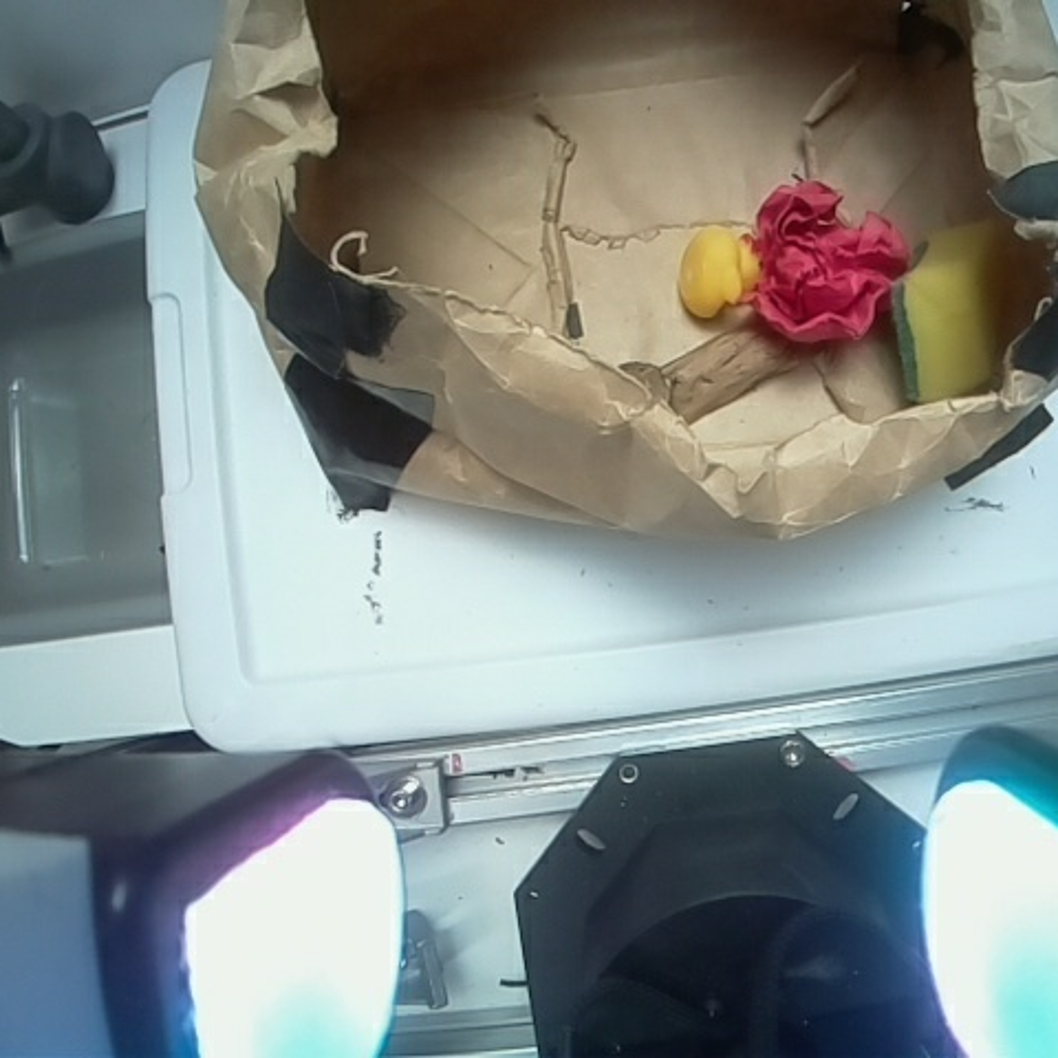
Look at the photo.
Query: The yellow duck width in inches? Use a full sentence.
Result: The true width of the yellow duck is 1 in.
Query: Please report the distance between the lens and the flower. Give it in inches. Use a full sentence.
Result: The range from the camera to the flower is 10 in.
